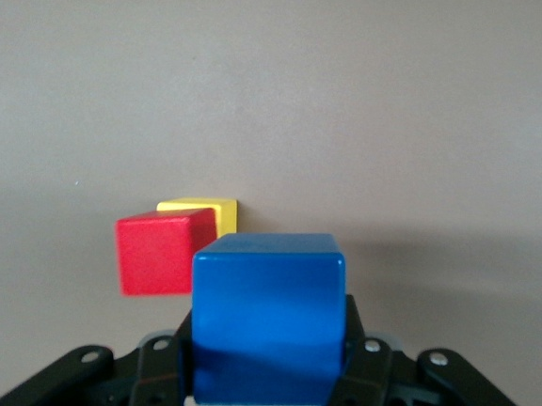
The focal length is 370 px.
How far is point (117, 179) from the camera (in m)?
0.327
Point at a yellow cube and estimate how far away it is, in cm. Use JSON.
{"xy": [224, 206], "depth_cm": 28.7}
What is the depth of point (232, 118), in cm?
31.6
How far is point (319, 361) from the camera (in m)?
0.116
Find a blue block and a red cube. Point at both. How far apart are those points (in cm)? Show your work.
Blue block: at (268, 290), depth ≈ 11.7 cm
Red cube: at (157, 242), depth ≈ 22.1 cm
Offset in the image plane ≈ 7.7 cm
Depth offset = 22.1 − 11.7 = 10.4 cm
Straight-line distance = √(offset in the image plane² + depth offset²) = √(7.7² + 10.4²) = 12.9 cm
